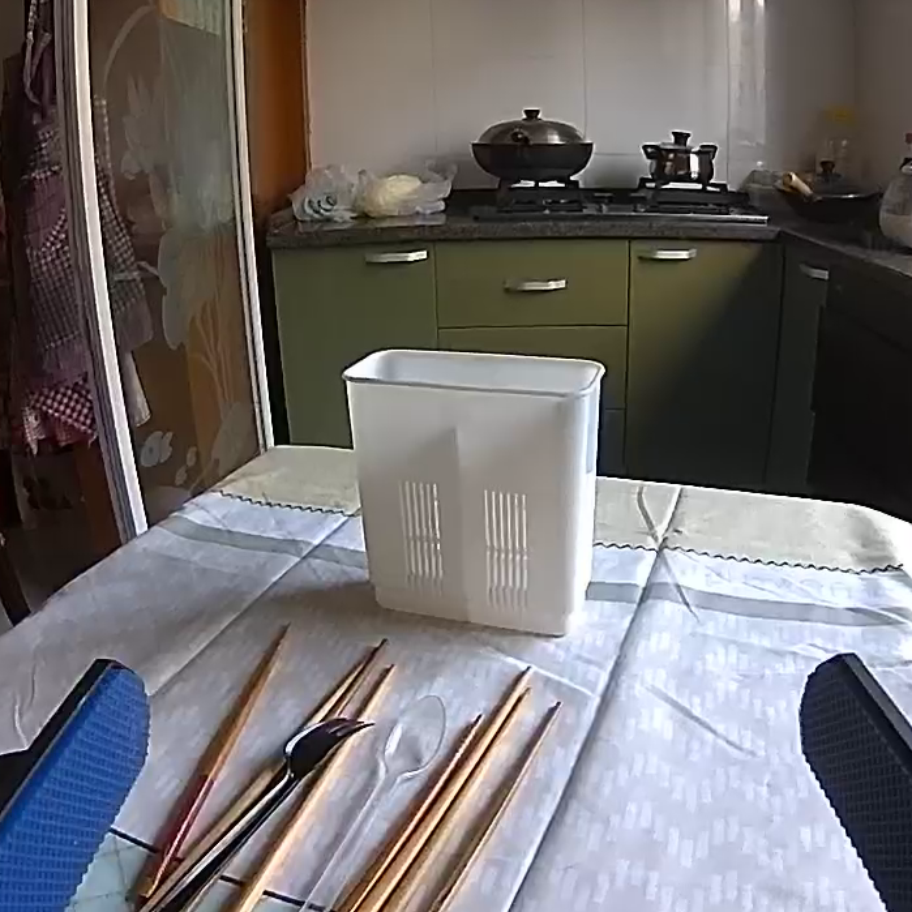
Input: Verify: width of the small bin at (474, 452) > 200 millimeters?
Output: no
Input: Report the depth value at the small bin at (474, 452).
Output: 440 millimeters
